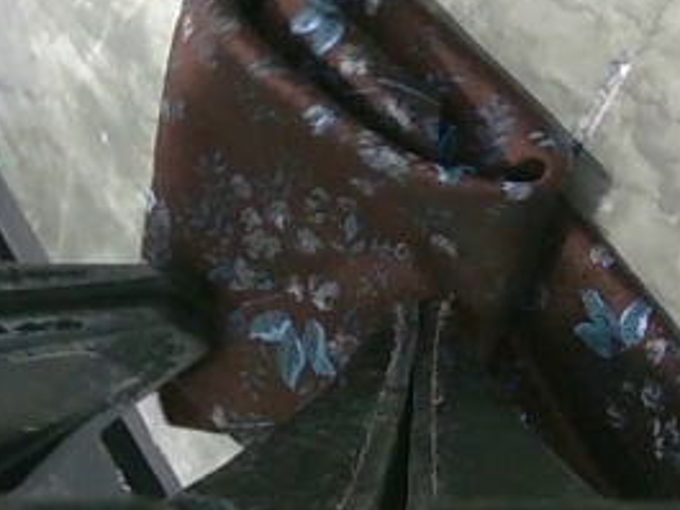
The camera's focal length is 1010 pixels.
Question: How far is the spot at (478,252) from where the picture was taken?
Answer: Somewhere near 0.135 metres.

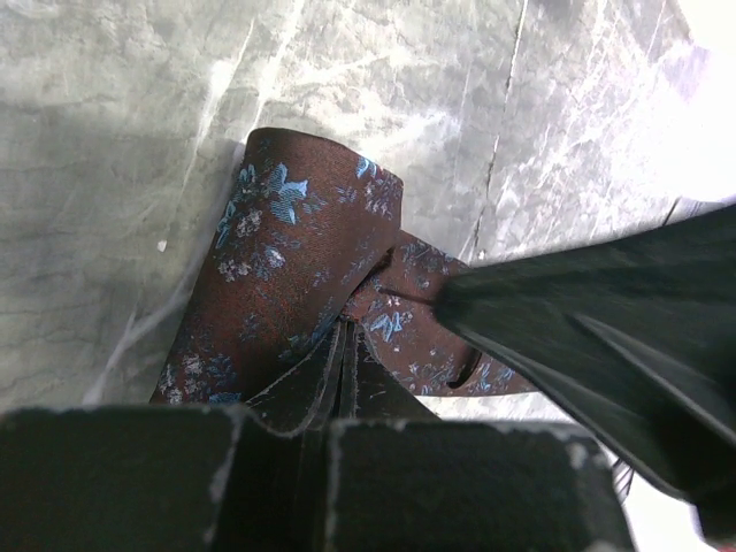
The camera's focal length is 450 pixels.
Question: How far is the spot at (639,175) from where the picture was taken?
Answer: Somewhere near 0.416 metres.

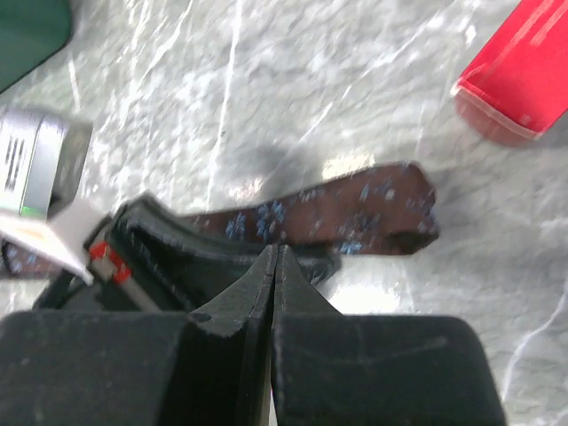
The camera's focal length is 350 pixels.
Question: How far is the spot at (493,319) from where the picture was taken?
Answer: Somewhere near 0.187 metres.

